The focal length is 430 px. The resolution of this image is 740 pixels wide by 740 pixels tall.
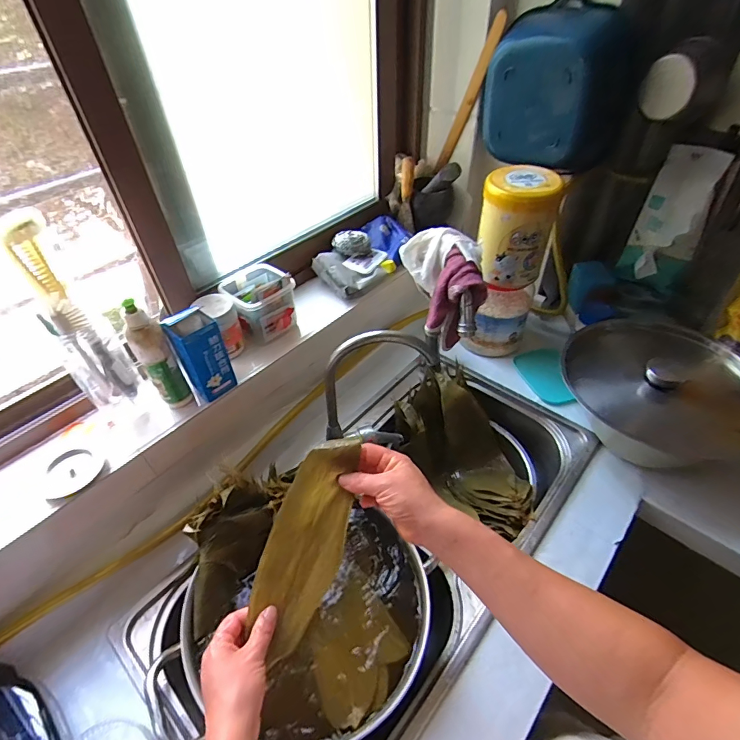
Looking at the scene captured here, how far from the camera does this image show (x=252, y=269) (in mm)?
751

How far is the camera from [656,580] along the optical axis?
0.714 metres

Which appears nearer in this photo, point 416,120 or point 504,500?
point 504,500

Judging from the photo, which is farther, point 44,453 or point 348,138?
point 348,138

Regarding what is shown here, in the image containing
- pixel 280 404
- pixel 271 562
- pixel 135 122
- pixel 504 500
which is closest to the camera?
pixel 271 562

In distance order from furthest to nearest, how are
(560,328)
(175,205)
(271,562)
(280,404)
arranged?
(560,328) > (280,404) > (175,205) > (271,562)

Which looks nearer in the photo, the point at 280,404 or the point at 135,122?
the point at 135,122

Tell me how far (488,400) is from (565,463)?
0.631 feet

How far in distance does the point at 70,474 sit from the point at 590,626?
0.614 meters

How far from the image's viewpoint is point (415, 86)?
86.8 cm

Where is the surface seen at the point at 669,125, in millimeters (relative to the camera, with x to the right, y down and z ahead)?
(506, -412, 721)

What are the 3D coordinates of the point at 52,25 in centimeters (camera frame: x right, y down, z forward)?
(-32.4, -35.2, 43.6)

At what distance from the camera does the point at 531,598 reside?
1.182 feet

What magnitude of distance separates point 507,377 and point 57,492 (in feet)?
2.601

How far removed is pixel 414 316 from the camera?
36.30 inches

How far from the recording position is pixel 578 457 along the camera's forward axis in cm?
74.5

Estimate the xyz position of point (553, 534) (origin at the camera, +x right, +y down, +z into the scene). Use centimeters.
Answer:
(28.3, 25.4, 66.0)

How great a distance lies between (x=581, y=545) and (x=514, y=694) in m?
0.232

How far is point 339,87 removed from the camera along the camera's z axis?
856 millimetres

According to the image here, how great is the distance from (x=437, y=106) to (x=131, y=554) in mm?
1050

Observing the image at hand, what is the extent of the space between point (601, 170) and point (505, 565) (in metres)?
0.740

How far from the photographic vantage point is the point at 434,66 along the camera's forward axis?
91.5cm

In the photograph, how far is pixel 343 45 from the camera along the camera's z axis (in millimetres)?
801
